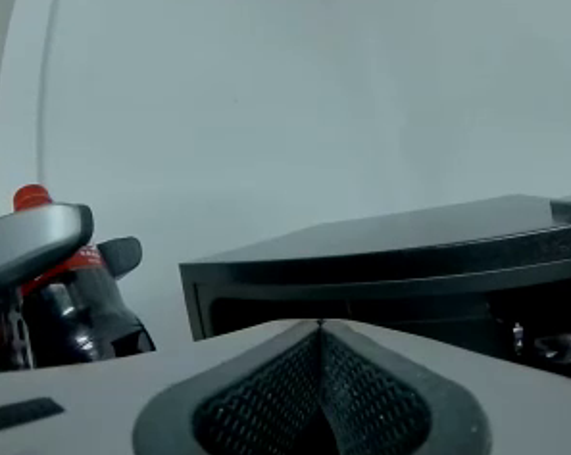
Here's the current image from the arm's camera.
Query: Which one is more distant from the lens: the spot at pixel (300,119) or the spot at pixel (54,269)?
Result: the spot at pixel (300,119)
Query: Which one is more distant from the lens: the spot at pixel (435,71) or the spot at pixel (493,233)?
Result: the spot at pixel (435,71)
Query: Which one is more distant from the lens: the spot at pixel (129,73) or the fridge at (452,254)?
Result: the spot at pixel (129,73)
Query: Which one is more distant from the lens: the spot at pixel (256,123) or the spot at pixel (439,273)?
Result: the spot at pixel (256,123)
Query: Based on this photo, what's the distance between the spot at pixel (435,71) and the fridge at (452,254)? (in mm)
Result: 799 mm
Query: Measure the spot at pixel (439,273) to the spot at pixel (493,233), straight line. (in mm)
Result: 45 mm
